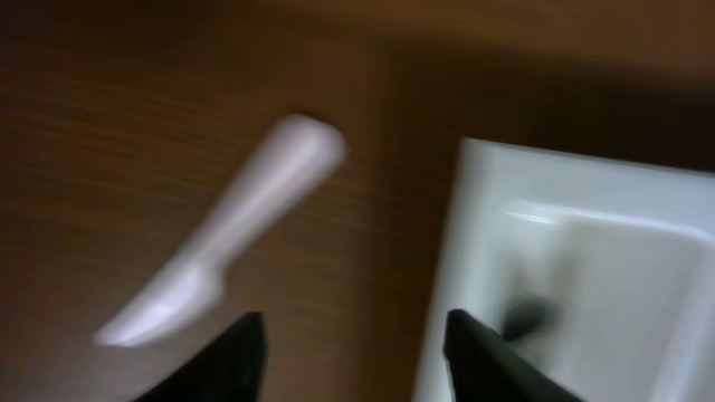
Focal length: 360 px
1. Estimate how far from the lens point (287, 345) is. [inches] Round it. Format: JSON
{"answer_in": 8}
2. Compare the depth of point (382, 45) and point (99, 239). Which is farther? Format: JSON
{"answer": "point (99, 239)"}
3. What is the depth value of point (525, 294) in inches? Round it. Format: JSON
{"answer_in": 8}
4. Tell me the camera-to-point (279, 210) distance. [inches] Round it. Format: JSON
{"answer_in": 8}
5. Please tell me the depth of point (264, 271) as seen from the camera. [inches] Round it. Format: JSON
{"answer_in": 8}
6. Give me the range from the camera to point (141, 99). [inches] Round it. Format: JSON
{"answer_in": 7}
